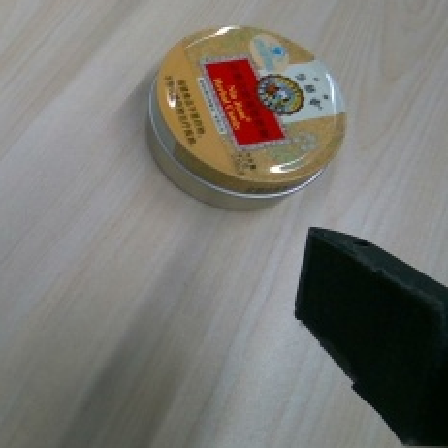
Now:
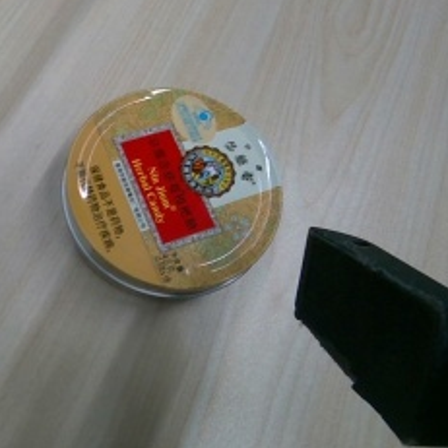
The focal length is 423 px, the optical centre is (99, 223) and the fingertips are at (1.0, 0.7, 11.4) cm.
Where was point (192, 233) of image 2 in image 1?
[265, 141]
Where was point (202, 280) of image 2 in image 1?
[272, 177]
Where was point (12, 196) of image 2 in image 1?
[99, 112]
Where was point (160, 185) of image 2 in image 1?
[237, 100]
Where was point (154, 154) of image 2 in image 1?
[233, 76]
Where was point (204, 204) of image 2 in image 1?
[276, 119]
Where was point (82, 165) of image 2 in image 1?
[170, 78]
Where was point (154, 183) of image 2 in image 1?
[232, 98]
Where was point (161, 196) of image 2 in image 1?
[238, 109]
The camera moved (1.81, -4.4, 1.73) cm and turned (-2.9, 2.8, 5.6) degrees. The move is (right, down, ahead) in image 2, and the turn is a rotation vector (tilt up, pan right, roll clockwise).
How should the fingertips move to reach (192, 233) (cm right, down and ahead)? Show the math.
Match in image 1: (265, 141)
Lens distortion: small
With the camera's turn undone = (265, 141) rotated by (2.9, -2.8, -5.6) degrees = (234, 105)
Shift in y = 105 - 233 = -128 px
Pixels from centre = 105 - 223 = -118 px
Depth = (focal length · move down - pixels from centre · move ahead) / shift = (423 · (-4.4) - (-118) · 1.73) / (-128) = (-1861.2 - (-204.14)) / (-128) = -1657.06 / (-128) = 12.9 cm
Right of the camera = (x - centre x) · depth / focal length = (192 - 99) · 12.9 / 423 = 2.8 cm
Down from the camera = (y - centre y) · depth / focal length = (233 - 223) · 12.9 / 423 = 0.3 cm
From the fingertips = (right, down, depth) - fingertips = (2.8, 0.3, 12.9) - (1.0, 0.7, 11.4) = (1.8, -0.4, 1.5) cm
Between the fingers? no
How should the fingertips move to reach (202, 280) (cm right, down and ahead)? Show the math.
Match in image 1: (272, 177)
Lens distortion: small
With the camera's turn undone = (272, 177) rotated by (2.9, -2.8, -5.6) degrees = (243, 141)
Shift in y = 141 - 280 = -139 px
Pixels from centre = 141 - 223 = -82 px
Depth = (focal length · move down - pixels from centre · move ahead) / shift = (423 · (-4.4) - (-82) · 1.73) / (-139) = (-1861.2 - (-141.86)) / (-139) = -1719.34 / (-139) = 12.4 cm
Right of the camera = (x - centre x) · depth / focal length = (202 - 99) · 12.4 / 423 = 3.0 cm
Down from the camera = (y - centre y) · depth / focal length = (280 - 223) · 12.4 / 423 = 1.7 cm
From the fingertips = (right, down, depth) - fingertips = (3.0, 1.7, 12.4) - (1.0, 0.7, 11.4) = (2.0, 1.0, 1.0) cm
Between the fingers? maybe
